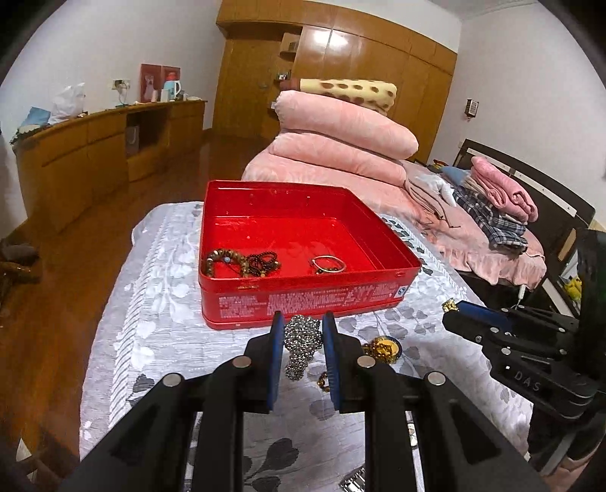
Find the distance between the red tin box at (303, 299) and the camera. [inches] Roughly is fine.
Maybe 8in.
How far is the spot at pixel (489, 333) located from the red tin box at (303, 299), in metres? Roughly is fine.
The distance is about 0.16m.
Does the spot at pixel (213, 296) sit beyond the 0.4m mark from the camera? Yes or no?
No.
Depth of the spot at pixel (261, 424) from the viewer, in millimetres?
That's 146mm.
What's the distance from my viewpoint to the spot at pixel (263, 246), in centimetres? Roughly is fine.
That's 34cm.
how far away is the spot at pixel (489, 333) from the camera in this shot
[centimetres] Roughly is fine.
It's roughly 12cm from the lens.
